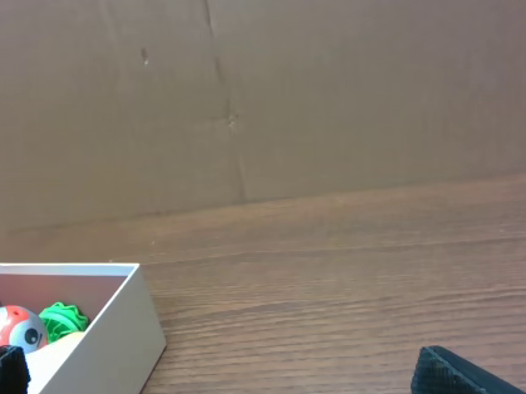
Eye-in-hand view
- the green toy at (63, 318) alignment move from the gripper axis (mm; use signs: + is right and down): -140, 165
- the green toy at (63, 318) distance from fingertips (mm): 315
